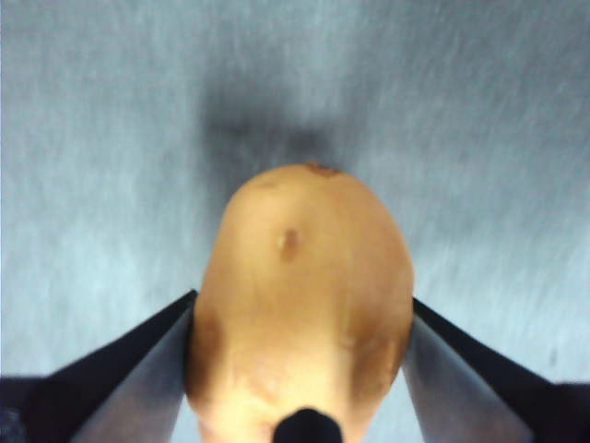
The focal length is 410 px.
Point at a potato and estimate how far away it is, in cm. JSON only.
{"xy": [304, 304], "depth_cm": 8.8}
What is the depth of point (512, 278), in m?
0.153
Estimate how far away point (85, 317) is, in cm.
16.0
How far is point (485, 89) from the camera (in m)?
0.134
